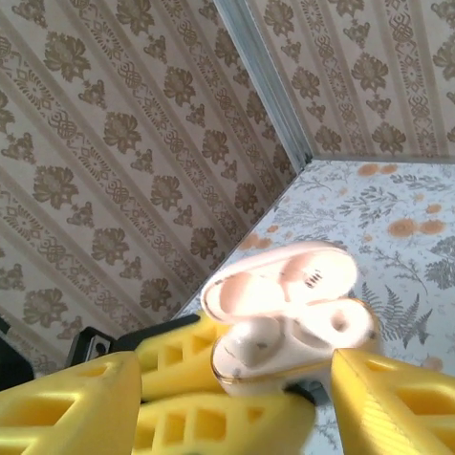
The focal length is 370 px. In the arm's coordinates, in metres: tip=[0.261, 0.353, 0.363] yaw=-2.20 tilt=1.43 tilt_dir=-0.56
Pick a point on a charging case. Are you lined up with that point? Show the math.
Charging case: at (289, 311)
Where the gripper would land if lowered vertically: (282, 419)
Offset right in the image ≈ 0.010 m
Offset up in the image ≈ 0.030 m
Image right, in the arm's axes = (cos(yaw), sin(yaw)) = (cos(-2.20), sin(-2.20)) = (-0.589, -0.808)
Image up, in the arm's axes = (-sin(yaw), cos(yaw)) = (0.808, -0.589)
Move = offset right × image right + offset up × image up = 0.010 × (-0.589, -0.808) + 0.030 × (0.808, -0.589) = (0.018, -0.026) m
Goal = tip + move = (0.261, 0.353) + (0.018, -0.026) = (0.279, 0.327) m
Distance to move = √(0.018² + (-0.026)²) = 0.032 m
Lined up (within 0.02 m)? 0.032 ≥ 0.02, so no
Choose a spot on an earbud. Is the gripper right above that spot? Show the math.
Earbud: at (252, 340)
Where the gripper would land if lowered vertically: (282, 419)
Offset right in the image ≈ 0.000 m
Offset up in the image ≈ 0.015 m
Image right, in the arm's axes = (cos(yaw), sin(yaw)) = (cos(-2.20), sin(-2.20)) = (-0.589, -0.808)
Image up, in the arm's axes = (-sin(yaw), cos(yaw)) = (0.808, -0.589)
Move = offset right × image right + offset up × image up = 0.000 × (-0.589, -0.808) + 0.015 × (0.808, -0.589) = (0.012, -0.009) m
Goal = tip + move = (0.261, 0.353) + (0.012, -0.009) = (0.273, 0.344) m
Distance to move = √(0.012² + (-0.009)²) = 0.015 m
Lined up (within 0.02 m)? 0.015 < 0.02, so yes
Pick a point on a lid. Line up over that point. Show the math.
Lid: at (276, 282)
Where the gripper would land if lowered vertically: (282, 419)
Offset right in the image ≈ 0.010 m
Offset up in the image ≈ 0.039 m
Image right, in the arm's axes = (cos(yaw), sin(yaw)) = (cos(-2.20), sin(-2.20)) = (-0.589, -0.808)
Image up, in the arm's axes = (-sin(yaw), cos(yaw)) = (0.808, -0.589)
Move = offset right × image right + offset up × image up = 0.010 × (-0.589, -0.808) + 0.039 × (0.808, -0.589) = (0.026, -0.031) m
Goal = tip + move = (0.261, 0.353) + (0.026, -0.031) = (0.287, 0.322) m
Distance to move = √(0.026² + (-0.031)²) = 0.040 m
Already lined up (within 0.02 m)? 0.040 ≥ 0.02, so no
